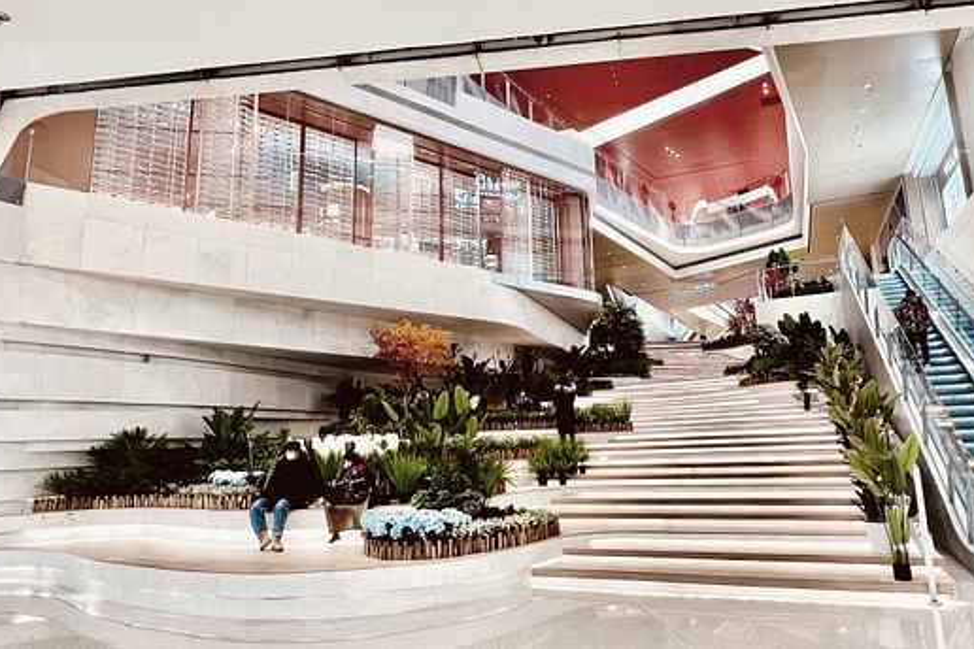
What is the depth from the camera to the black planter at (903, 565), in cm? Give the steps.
Opposite edges: (898, 548), (903, 581)
Real size across the line of sight ≈ 27.8 cm
Size in the image = √((903 − 898)² + (581 − 548)²) = 33 px
Focal length ≈ 630 px
Distance = focal length × real size / size in the image = 630 × 27.8 / 33 = 530.7 cm
